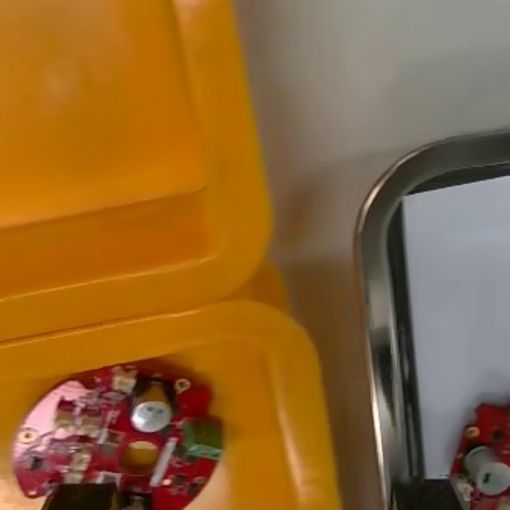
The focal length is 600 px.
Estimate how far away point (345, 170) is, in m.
0.250
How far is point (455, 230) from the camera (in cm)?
25.7
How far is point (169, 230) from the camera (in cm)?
21.5
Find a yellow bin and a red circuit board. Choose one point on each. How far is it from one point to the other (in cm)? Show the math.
Yellow bin: pixel (81, 137), depth ≈ 23.7 cm
Red circuit board: pixel (89, 426), depth ≈ 25.8 cm
Gap in the image plane ≈ 12.2 cm
Depth gap = 25.8 − 23.7 = 2.1 cm
Total distance = √(gap in the image plane² + depth gap²) = √(12.2² + 2.1²) = 12.4 cm
